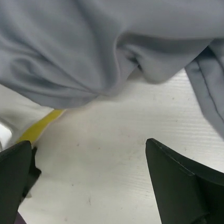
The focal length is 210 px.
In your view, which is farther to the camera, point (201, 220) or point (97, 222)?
point (97, 222)

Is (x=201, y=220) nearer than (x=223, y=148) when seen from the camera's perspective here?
Yes

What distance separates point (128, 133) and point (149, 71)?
3.36 inches

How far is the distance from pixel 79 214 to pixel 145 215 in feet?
0.33

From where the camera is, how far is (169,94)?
261 mm

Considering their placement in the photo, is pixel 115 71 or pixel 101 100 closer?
pixel 115 71

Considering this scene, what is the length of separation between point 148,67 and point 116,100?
2.48 inches

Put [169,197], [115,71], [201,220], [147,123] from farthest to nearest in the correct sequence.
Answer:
[147,123], [115,71], [169,197], [201,220]

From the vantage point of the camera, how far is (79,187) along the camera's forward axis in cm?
30.4

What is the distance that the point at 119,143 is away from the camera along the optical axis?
282 millimetres

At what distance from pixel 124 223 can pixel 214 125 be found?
181mm

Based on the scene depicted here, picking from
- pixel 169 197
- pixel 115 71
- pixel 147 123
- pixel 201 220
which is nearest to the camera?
pixel 201 220

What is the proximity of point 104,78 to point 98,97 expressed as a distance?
7.9cm

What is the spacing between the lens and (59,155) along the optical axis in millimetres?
306

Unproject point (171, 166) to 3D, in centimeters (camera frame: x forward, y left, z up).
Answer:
(10.2, -2.8, -2.6)

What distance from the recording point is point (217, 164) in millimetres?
258

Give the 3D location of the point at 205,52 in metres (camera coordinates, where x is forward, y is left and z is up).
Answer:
(0.242, -0.105, 0.067)

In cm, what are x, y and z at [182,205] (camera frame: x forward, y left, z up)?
(8.9, -3.0, -4.0)

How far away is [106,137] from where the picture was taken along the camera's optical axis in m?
0.29

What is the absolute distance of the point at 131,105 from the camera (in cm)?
27.3

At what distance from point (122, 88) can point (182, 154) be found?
0.372ft

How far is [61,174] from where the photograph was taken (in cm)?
30.9

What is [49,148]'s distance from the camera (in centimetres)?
30.9
